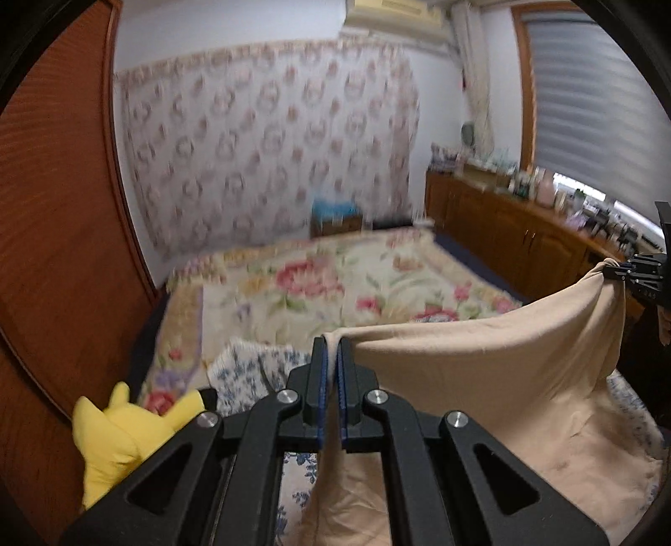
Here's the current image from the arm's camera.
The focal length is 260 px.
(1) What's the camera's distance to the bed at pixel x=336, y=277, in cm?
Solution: 107.1 centimeters
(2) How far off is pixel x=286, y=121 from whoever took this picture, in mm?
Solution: 1555 millimeters
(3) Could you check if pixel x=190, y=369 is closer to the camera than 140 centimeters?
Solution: yes
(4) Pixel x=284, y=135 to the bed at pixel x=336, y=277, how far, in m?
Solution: 1.196 meters
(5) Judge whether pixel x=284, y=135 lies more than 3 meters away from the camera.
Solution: no
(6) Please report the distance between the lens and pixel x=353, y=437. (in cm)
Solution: 6.5 centimeters
